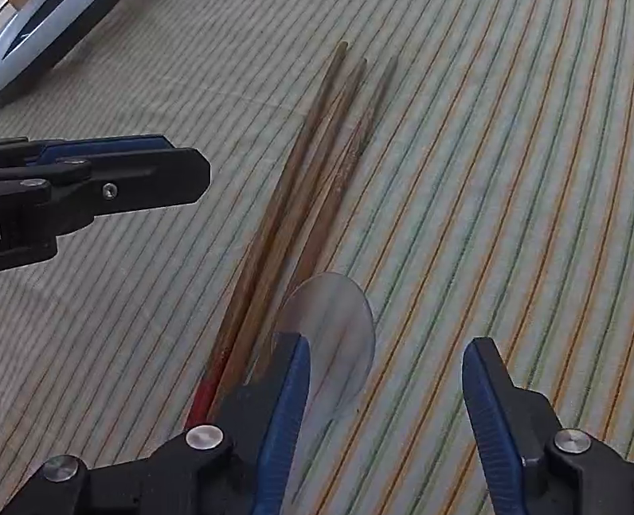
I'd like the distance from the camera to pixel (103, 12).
~0.318 m

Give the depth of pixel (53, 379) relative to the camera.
~0.212 m

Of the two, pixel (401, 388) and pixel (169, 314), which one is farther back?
pixel (169, 314)

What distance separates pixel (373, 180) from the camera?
~0.194 m

